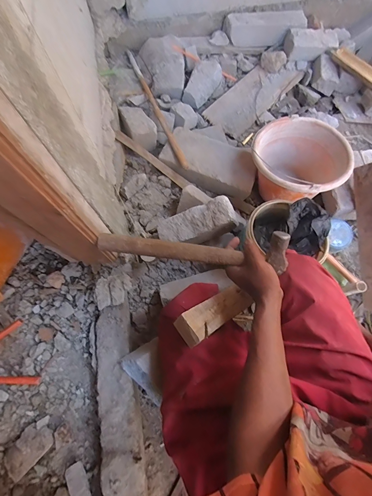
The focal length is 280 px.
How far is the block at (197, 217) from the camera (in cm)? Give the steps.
Endpoints: (159, 238), (233, 206)
Physical span ≈ 20.7 cm
Span in the image = √((233 - 159)² + (238 - 206)²) = 81 px
Depth = focal length · physical span / span in the image = 280 · 20.7 / 81 = 71.6 cm
